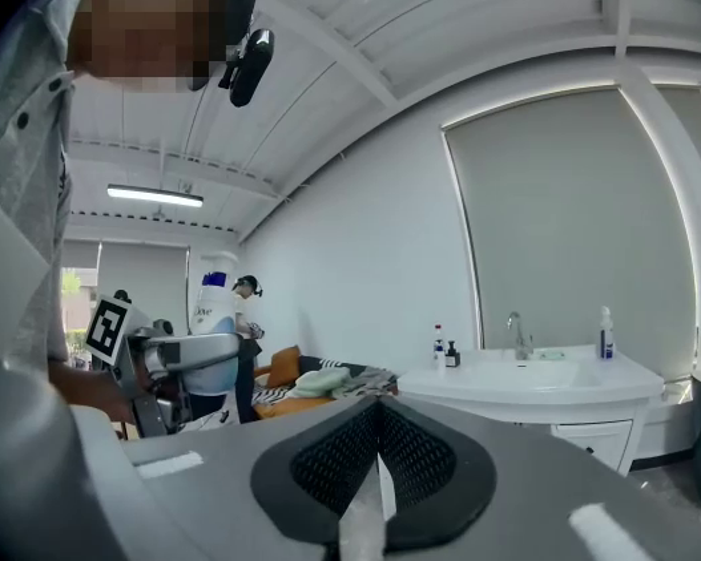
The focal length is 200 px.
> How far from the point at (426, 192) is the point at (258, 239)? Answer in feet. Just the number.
9.8
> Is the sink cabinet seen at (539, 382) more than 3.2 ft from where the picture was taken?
No
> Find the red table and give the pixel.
Not in view
